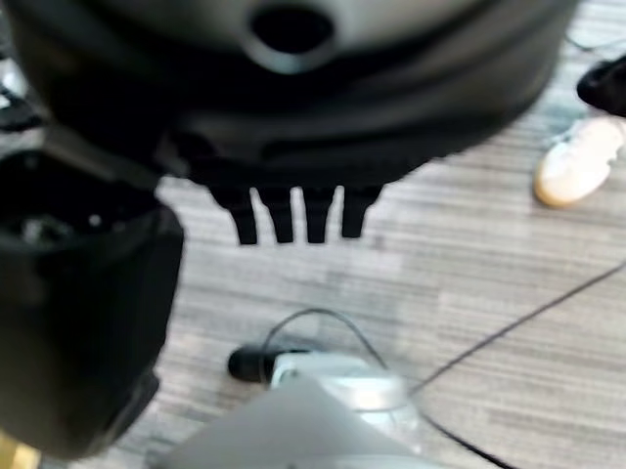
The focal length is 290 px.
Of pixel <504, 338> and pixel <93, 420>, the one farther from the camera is pixel <504, 338>.
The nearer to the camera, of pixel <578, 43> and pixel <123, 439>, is pixel <123, 439>.
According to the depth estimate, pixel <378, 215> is 58.4cm from the camera.
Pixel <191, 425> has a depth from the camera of 52.5cm.
